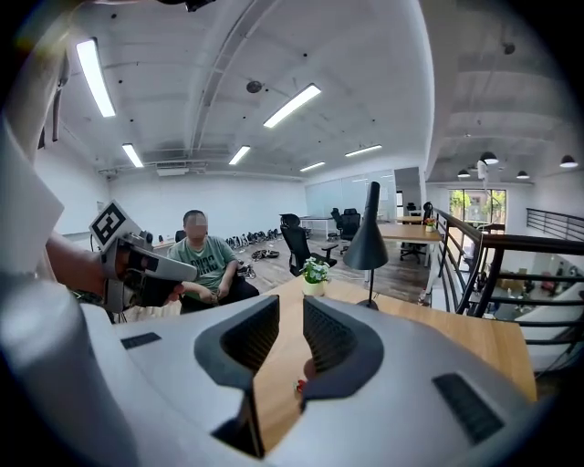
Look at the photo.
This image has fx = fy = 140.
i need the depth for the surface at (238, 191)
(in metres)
4.984 m.
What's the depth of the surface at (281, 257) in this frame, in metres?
3.451 m.
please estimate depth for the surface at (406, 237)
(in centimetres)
141.3 cm.
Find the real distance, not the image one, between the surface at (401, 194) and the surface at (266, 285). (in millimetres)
5305 mm.
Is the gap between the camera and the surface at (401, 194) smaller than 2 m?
No.
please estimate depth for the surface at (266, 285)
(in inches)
87.4 in.
